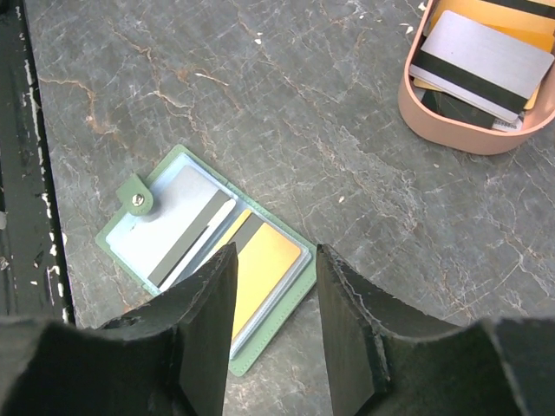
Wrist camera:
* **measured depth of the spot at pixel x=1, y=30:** 38 cm.
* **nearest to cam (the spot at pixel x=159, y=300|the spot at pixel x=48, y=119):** The spot at pixel x=159, y=300.
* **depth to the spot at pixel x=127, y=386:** 5 cm.
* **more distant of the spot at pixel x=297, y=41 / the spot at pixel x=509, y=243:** The spot at pixel x=297, y=41.
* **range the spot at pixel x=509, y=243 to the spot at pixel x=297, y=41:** 23 cm.
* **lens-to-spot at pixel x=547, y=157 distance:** 27 cm.
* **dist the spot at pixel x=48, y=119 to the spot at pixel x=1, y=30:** 12 cm.
